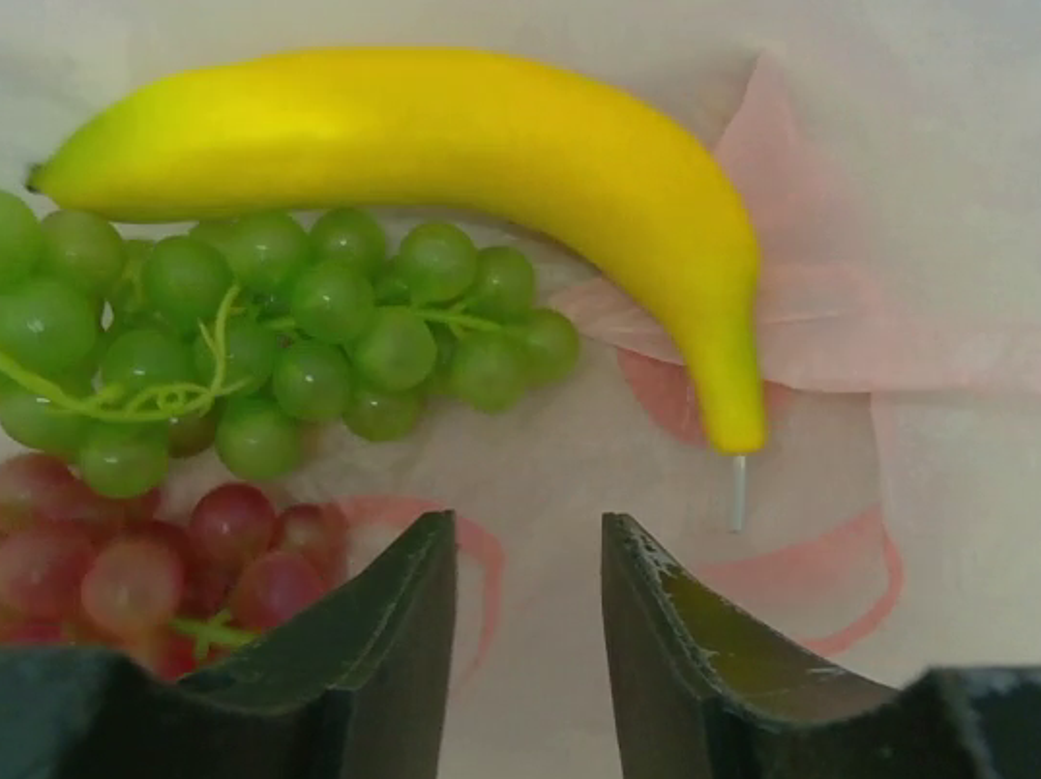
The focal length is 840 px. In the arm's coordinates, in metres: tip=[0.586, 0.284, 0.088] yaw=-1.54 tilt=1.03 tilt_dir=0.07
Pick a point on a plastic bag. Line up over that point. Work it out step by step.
Plastic bag: pixel (1034, 136)
Where the gripper would land: (549, 550)
Gap right in the picture ≈ 0.126 m
Gap up in the picture ≈ 0.104 m
Picture right, in the arm's axes = (cos(yaw), sin(yaw)) = (cos(-1.54), sin(-1.54)) = (0.031, -1.000)
Picture up, in the arm's axes = (-sin(yaw), cos(yaw)) = (1.000, 0.031)
Move = gap right · picture right + gap up · picture up = 0.126 · (0.031, -1.000) + 0.104 · (1.000, 0.031) = (0.108, -0.123) m
Target = tip + move = (0.586, 0.284) + (0.108, -0.123) = (0.694, 0.161) m
Distance to move = √(0.108² + (-0.123)²) = 0.164 m
Already lined up (within 0.02 m)? 0.164 ≥ 0.02, so no
